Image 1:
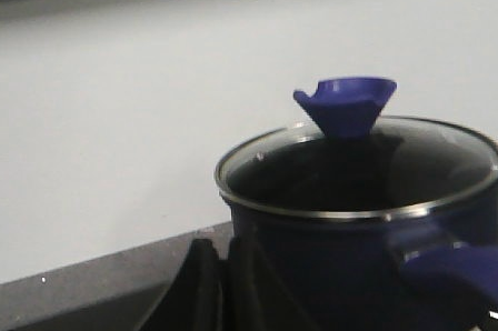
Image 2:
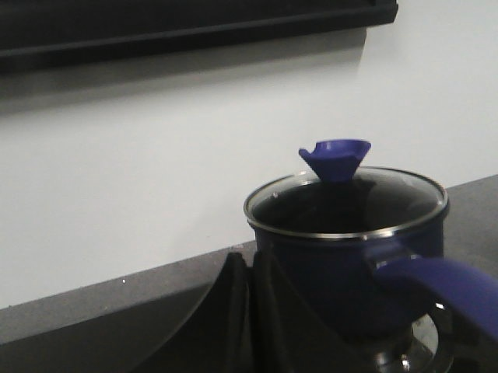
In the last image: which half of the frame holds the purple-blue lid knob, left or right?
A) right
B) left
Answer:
A
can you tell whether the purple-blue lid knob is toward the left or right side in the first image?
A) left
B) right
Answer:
B
